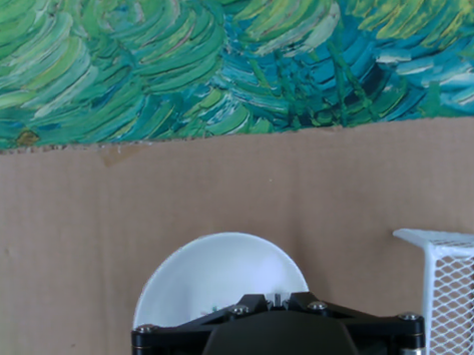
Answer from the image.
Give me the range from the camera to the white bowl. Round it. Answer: Its depth is about 0.26 meters.
